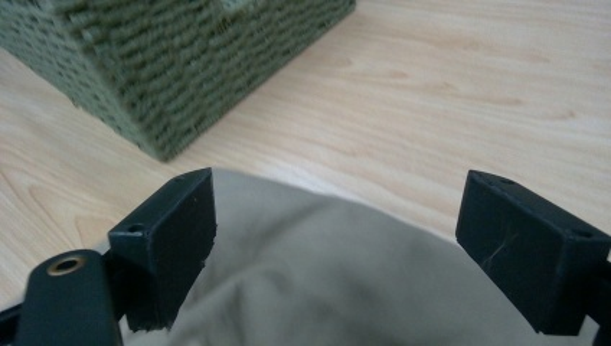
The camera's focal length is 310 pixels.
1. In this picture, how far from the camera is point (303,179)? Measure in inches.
Around 8.2 inches
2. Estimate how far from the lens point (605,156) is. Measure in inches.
Around 7.5 inches
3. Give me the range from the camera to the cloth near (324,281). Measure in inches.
Around 5.6 inches
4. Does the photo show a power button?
No
